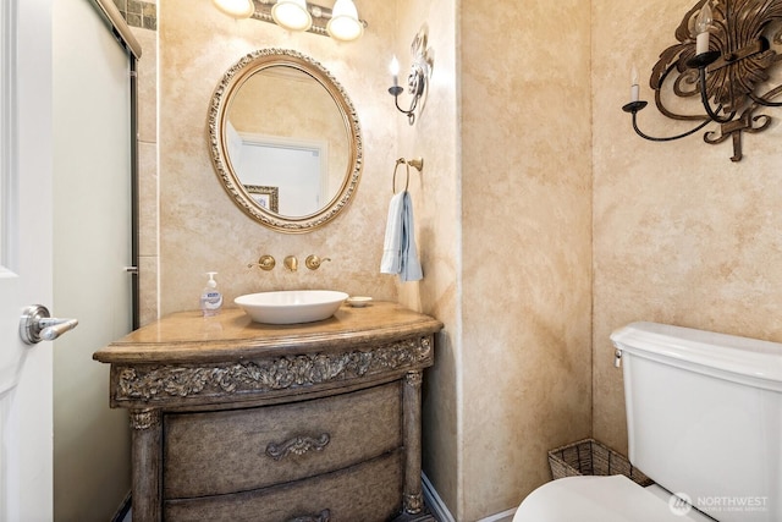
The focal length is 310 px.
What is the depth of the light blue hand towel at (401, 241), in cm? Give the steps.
Endpoints: (398, 192), (411, 281)
Actual size ~ 39.3 cm
Size in pixels = sqrt((411 - 398)**2 + (281 - 192)**2) = 90 px
Depth = focal length * actual size / size in pixels = 310 * 39.3 / 90 = 135.4 cm
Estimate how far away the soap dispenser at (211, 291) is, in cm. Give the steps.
Endpoints: (211, 271), (211, 316)
Actual size ~ 18.3 cm
Size in pixels = 316 - 271 = 45 px
Depth = focal length * actual size / size in pixels = 310 * 18.3 / 45 = 126.1 cm
